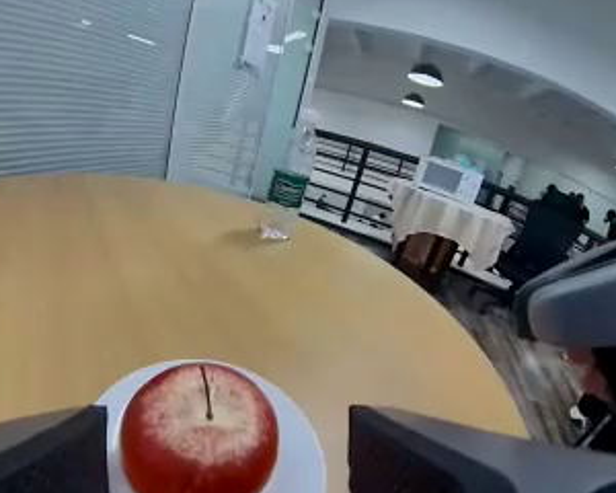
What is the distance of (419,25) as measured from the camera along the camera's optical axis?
277.3 cm

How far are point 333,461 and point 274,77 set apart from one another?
2.387 metres

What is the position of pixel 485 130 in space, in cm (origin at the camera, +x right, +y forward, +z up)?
(255.9, 420.7, 162.8)

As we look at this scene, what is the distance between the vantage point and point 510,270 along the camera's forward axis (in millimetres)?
2545

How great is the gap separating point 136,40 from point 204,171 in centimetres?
81.8

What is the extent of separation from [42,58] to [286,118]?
233.8 cm

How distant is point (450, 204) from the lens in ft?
7.004

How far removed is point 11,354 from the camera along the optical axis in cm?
15.7

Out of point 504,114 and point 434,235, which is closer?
point 434,235

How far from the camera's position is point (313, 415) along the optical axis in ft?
0.721

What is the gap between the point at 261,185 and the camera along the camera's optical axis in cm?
262.1

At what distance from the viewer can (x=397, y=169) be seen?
364.1 cm

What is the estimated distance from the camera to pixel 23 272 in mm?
241

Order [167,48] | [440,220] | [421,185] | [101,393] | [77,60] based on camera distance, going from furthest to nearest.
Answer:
1. [421,185]
2. [440,220]
3. [167,48]
4. [77,60]
5. [101,393]

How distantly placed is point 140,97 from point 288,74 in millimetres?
1779

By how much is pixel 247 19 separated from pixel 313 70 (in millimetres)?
1656

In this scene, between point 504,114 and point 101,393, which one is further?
point 504,114

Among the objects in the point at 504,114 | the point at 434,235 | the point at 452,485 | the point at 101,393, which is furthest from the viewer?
the point at 504,114

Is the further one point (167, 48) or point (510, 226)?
point (510, 226)

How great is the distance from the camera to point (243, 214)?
0.629 metres

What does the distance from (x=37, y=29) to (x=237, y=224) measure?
737 mm

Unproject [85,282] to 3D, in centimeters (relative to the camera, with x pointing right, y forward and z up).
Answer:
(-23.1, 26.7, -3.6)

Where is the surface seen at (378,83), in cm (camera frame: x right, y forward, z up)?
(108.3, 430.1, 232.8)
